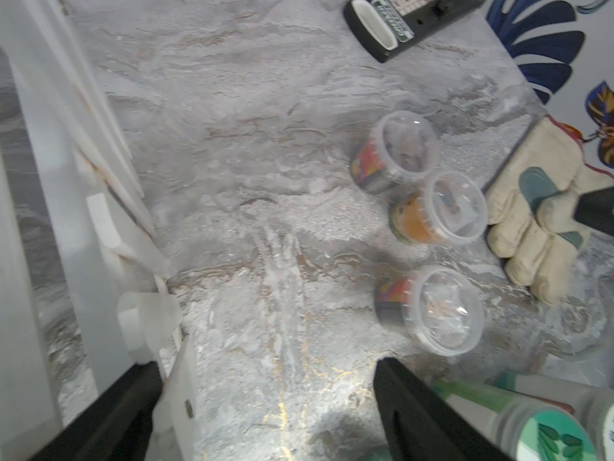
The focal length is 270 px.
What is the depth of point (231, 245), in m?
0.263
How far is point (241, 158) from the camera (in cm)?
28.7
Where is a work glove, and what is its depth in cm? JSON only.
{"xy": [537, 236], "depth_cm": 33.6}
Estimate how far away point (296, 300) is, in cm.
26.4
